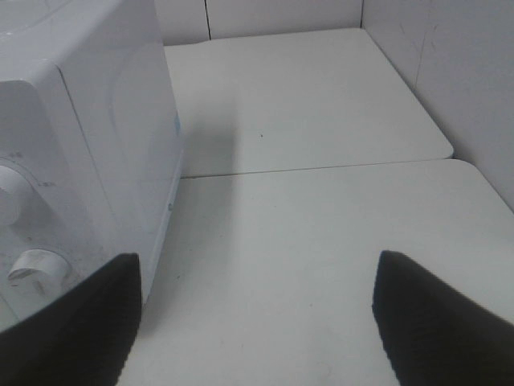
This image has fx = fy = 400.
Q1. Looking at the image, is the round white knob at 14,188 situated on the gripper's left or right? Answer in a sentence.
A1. To line up with the round white knob at 14,188, the gripper must shift left.

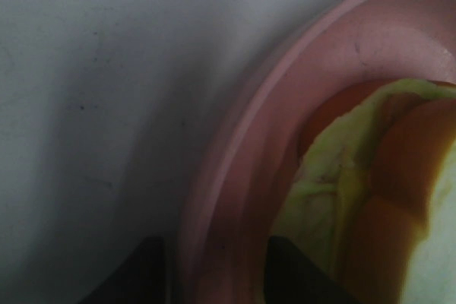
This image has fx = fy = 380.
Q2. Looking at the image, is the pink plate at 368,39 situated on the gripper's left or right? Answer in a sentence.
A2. To line up with the pink plate at 368,39, the gripper must shift right.

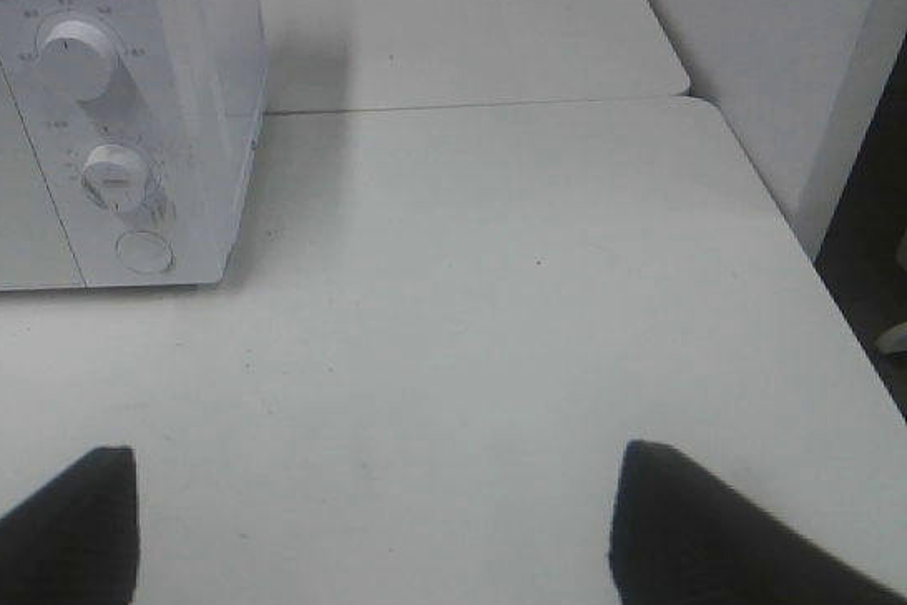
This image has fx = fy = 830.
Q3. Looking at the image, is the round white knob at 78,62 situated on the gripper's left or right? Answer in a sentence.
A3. To line up with the round white knob at 78,62, the gripper must shift left.

